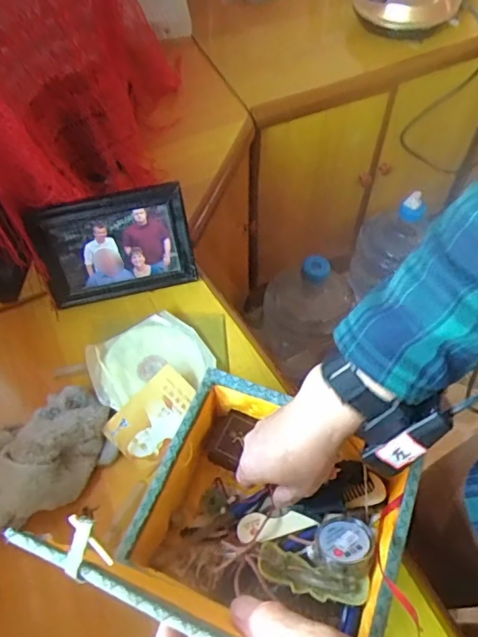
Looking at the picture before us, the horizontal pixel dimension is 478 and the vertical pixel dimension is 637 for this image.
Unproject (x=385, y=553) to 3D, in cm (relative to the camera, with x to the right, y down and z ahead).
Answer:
(11.9, 19.0, 40.9)

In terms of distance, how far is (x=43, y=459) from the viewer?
489 mm

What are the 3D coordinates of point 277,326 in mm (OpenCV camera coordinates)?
(93, 20, 1213)

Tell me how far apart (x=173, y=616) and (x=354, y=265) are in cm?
119.4

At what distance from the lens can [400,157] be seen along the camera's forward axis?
117.2 cm

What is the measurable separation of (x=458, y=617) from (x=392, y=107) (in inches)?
38.37

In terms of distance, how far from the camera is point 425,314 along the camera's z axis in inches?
12.64

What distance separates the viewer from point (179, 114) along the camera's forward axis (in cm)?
86.9

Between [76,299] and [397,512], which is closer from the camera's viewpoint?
[397,512]

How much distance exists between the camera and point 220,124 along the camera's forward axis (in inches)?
34.02

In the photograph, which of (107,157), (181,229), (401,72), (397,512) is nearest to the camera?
(397,512)

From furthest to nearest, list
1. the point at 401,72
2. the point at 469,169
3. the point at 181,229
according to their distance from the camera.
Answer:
1. the point at 469,169
2. the point at 401,72
3. the point at 181,229

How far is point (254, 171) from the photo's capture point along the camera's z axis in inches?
40.00

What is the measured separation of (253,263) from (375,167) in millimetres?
365

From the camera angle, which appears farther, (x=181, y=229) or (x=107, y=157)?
(x=107, y=157)

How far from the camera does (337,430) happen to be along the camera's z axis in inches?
14.46

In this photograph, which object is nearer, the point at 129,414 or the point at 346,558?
the point at 346,558

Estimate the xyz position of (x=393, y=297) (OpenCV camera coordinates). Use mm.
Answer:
(105, -14, 342)

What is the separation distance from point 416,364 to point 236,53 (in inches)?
38.91

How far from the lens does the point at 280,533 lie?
1.532 feet

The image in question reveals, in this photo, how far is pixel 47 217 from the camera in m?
0.583

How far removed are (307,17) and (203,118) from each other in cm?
47.5

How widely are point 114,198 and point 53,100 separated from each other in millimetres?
206
